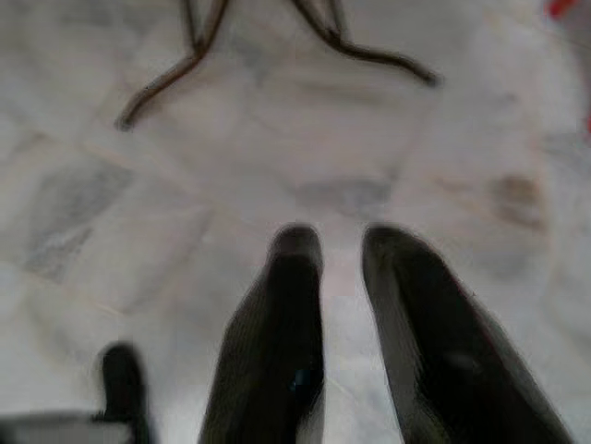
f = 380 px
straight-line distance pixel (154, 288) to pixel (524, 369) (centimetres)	70.5
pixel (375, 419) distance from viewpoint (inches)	24.6
